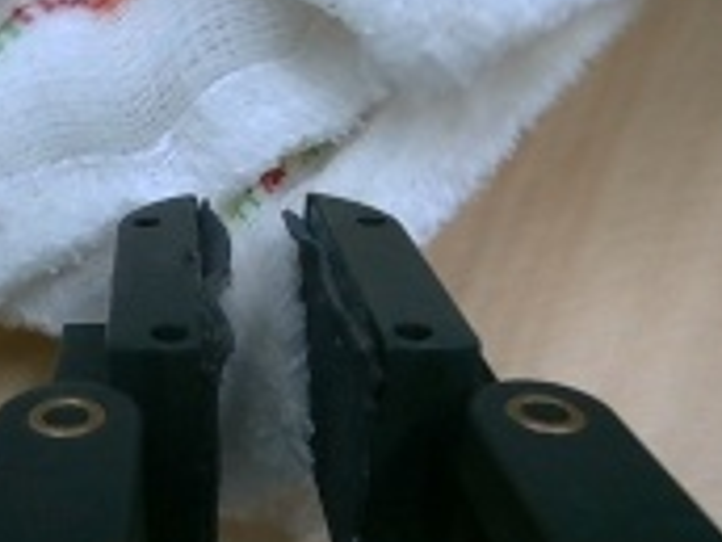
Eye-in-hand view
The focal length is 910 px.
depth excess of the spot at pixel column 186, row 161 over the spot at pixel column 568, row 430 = 1.2 inches
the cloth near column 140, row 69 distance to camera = 4.0 inches
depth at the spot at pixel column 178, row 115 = 4.1 inches
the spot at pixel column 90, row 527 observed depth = 2.3 inches
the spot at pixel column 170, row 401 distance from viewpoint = 2.9 inches
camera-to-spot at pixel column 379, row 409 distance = 3.0 inches
